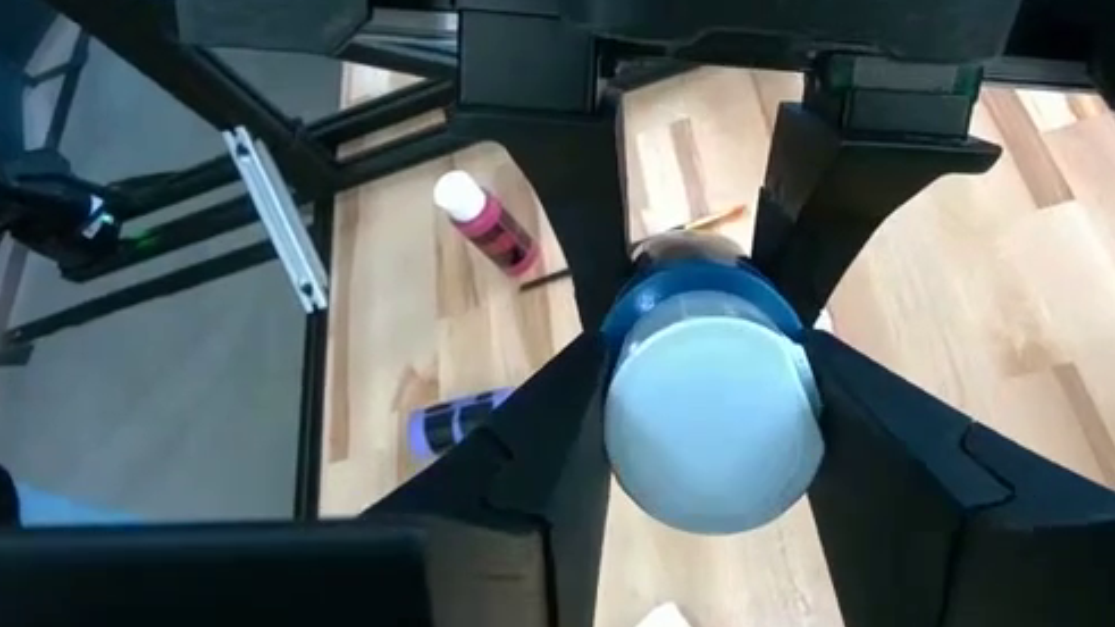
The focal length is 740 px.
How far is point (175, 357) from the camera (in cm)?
174.1
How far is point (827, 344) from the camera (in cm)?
9.8
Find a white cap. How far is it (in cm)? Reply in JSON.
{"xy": [714, 441], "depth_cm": 8.9}
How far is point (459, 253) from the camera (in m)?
0.576
